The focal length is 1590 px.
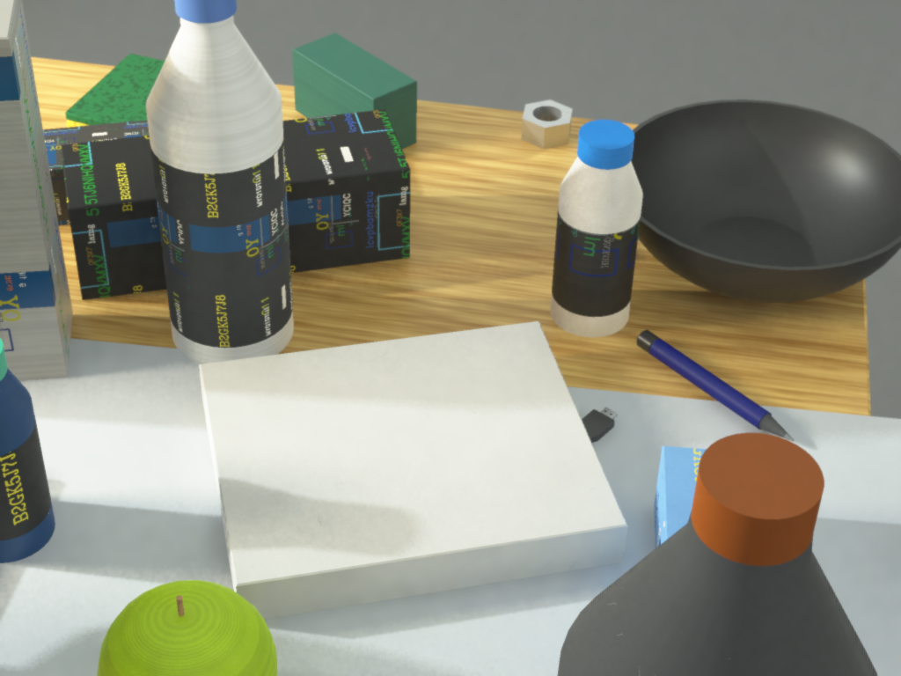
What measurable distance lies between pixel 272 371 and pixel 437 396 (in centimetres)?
9.0

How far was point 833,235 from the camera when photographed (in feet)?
3.244

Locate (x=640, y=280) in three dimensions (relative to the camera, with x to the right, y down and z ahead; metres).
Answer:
(0.115, -0.035, 0.961)

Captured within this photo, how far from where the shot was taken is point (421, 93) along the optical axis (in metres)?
2.779

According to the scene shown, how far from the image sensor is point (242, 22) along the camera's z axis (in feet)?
9.735

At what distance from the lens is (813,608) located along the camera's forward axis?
0.395m

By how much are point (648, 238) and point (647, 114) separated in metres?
1.868

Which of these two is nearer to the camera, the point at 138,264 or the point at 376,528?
the point at 376,528

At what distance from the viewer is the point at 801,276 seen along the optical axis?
88.2 cm

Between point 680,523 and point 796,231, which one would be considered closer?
point 680,523

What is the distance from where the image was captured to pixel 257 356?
0.889 meters

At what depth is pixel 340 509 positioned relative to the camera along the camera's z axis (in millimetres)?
768

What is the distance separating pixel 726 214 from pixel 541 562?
334mm

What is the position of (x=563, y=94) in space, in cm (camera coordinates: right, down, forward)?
(19.8, -42.6, 278.7)

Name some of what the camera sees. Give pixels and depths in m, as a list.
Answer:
- plug (599, 423): 0.852 m
- bowl (766, 199): 1.018 m

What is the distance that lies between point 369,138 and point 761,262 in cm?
25.0

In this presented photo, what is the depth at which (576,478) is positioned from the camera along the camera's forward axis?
0.788 metres

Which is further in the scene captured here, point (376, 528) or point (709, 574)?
point (376, 528)
